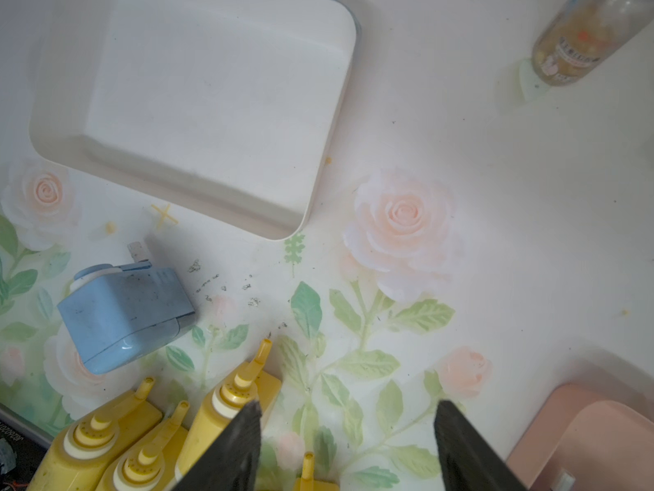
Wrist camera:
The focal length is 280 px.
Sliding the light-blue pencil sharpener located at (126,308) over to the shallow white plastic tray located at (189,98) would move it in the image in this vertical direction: up.
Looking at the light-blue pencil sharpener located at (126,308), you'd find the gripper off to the right in this shot.
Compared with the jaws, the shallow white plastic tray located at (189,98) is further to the left in the image.
